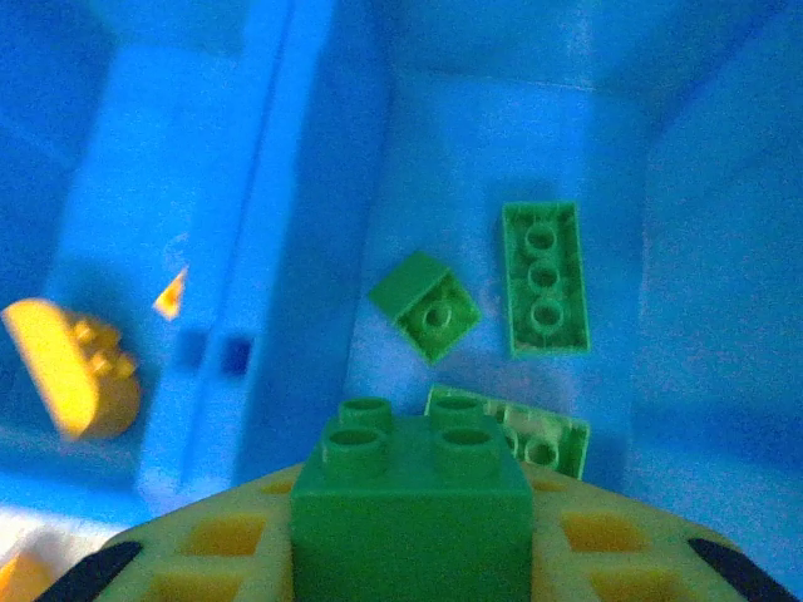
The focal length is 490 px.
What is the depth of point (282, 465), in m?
0.141
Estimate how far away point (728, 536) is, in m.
0.146
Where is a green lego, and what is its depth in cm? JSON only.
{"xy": [410, 507], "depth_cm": 6.4}
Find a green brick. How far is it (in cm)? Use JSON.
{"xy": [547, 316], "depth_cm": 20.1}
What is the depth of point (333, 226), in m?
0.162
